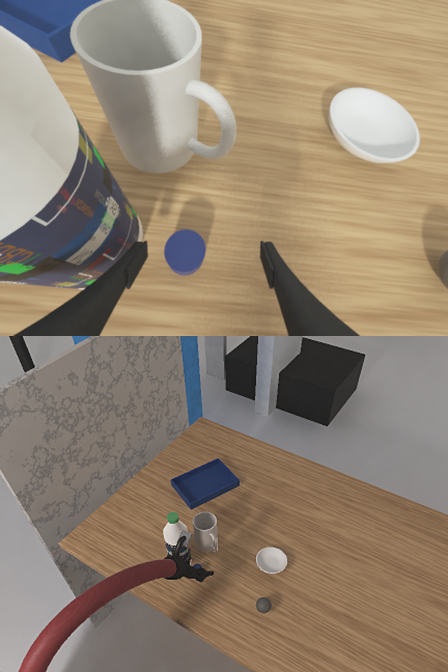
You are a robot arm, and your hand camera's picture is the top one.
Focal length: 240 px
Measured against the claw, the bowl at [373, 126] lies right.
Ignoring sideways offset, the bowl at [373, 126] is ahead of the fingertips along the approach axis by 12.4cm.
